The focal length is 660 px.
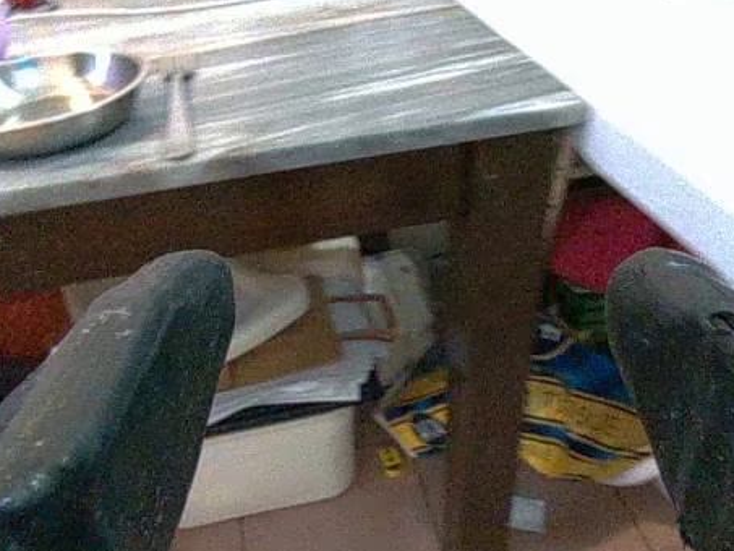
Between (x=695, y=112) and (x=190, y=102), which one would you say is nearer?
(x=695, y=112)

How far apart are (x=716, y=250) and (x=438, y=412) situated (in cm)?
69.8

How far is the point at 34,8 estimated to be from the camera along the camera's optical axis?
0.708 meters

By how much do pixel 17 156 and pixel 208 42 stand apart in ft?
0.754

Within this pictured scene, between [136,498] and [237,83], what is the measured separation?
17.61 inches

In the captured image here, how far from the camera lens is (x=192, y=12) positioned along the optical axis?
653mm

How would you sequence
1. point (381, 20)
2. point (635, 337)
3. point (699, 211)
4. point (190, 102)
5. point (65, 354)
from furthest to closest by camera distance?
point (381, 20) > point (190, 102) > point (699, 211) > point (635, 337) > point (65, 354)

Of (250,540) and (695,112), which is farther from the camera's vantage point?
(250,540)

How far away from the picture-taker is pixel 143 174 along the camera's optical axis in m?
0.384

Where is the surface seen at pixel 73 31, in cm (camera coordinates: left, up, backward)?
(28.2, 23.4, -62.6)

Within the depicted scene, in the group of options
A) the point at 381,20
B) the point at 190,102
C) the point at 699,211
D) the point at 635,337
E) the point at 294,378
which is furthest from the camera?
the point at 294,378

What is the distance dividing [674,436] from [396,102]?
0.372 metres

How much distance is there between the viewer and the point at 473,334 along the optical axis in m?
0.557

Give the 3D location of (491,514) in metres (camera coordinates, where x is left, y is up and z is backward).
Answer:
(-0.143, -0.274, -0.755)

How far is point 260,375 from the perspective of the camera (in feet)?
2.797

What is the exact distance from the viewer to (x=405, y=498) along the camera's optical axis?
3.245 feet

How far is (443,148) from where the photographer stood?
424mm

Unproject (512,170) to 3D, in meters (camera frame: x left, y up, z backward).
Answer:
(-0.101, 0.071, -0.448)

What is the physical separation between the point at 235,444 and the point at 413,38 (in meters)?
0.569

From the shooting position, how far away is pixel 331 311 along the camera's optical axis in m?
0.937

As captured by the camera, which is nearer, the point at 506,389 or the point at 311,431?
the point at 506,389

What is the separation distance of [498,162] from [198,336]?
15.00 inches

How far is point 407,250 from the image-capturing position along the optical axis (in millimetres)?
1051
